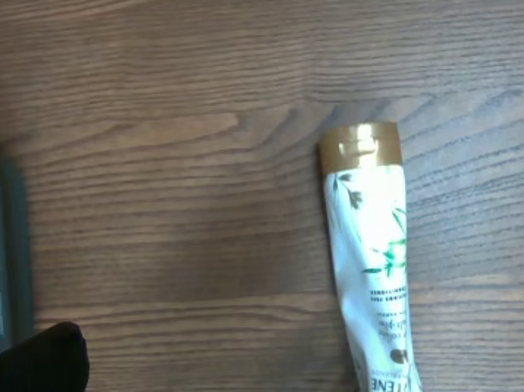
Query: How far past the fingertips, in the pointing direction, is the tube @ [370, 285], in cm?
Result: 13.9 centimeters
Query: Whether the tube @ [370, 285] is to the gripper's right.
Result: yes
